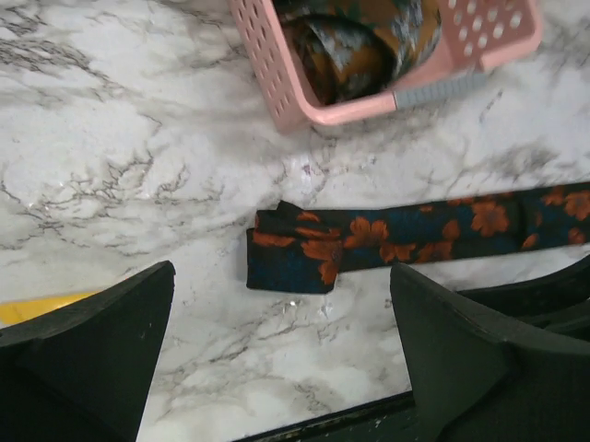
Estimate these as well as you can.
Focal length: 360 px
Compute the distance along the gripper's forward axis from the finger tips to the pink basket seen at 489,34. 0.237 metres
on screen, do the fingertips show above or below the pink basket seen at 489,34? below
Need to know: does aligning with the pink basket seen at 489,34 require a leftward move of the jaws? no
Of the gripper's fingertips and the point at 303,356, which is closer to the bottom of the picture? the point at 303,356
